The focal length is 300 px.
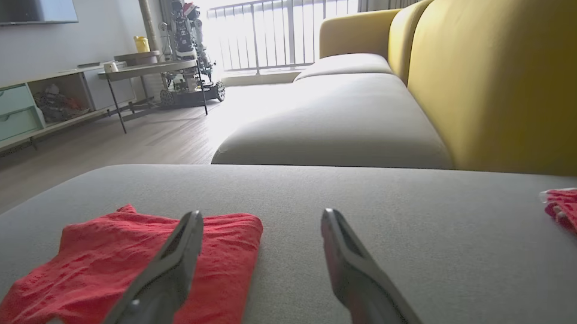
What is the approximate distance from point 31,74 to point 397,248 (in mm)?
3042

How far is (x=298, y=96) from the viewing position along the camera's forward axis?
1.116 metres

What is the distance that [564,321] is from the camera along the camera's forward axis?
222 mm

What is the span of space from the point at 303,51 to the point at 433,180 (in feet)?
11.810

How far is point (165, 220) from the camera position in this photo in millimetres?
323

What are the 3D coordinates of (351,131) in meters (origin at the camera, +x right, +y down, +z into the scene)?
(0.147, -0.072, 0.727)

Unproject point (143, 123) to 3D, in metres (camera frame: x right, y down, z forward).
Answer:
(-1.268, -0.340, 2.515)

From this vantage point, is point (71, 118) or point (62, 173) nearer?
point (62, 173)

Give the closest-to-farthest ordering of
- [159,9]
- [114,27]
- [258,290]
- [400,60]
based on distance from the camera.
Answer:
[258,290]
[400,60]
[114,27]
[159,9]

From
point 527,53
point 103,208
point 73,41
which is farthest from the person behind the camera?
point 73,41

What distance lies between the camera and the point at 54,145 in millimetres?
2199

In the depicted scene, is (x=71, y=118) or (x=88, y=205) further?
(x=71, y=118)

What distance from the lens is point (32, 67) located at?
2.225 metres

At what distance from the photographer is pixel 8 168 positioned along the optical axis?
1802 mm

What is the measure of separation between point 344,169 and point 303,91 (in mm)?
777

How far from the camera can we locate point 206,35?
310.6 cm

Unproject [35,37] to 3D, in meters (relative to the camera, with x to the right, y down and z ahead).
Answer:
(-2.105, -1.046, 2.256)

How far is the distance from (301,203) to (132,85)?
2992 millimetres

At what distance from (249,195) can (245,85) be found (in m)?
3.514

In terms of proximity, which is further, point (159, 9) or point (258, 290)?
point (159, 9)

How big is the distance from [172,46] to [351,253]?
10.377 ft

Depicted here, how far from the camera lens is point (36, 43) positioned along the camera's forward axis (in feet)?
7.420

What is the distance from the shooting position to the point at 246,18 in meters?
3.750
